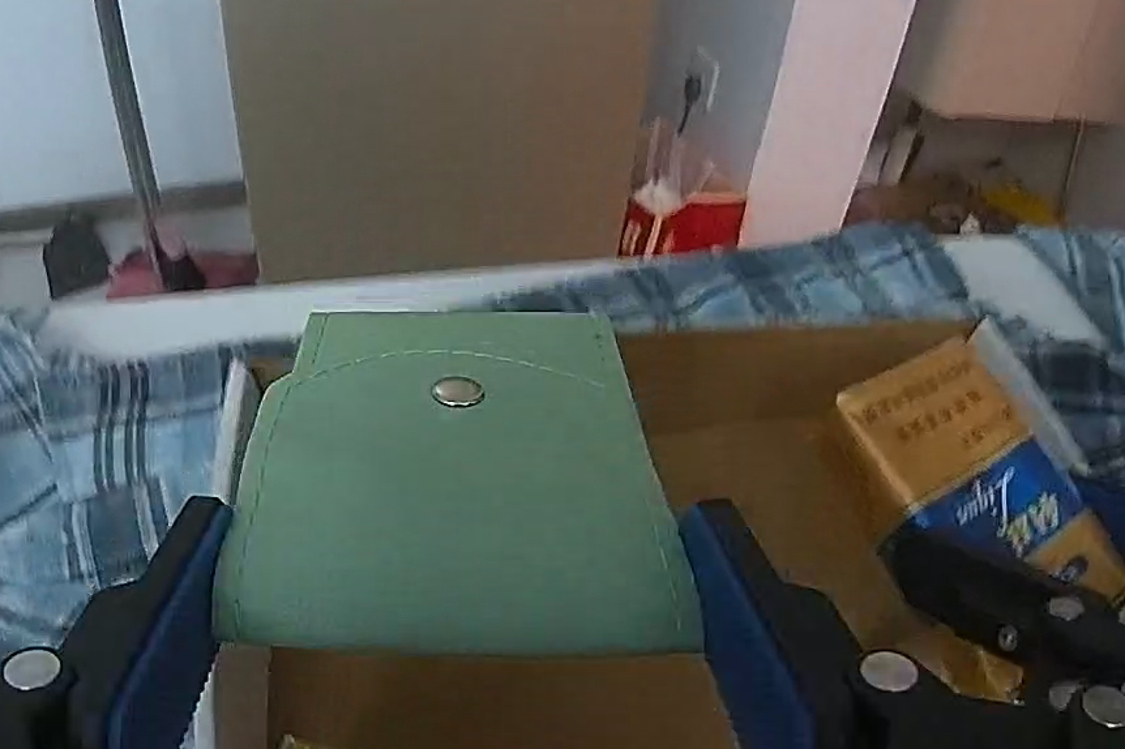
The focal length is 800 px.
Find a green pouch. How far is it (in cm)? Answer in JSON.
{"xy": [449, 482], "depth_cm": 12.1}
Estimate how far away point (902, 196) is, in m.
1.726
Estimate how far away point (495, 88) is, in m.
0.953
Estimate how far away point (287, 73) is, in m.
0.892
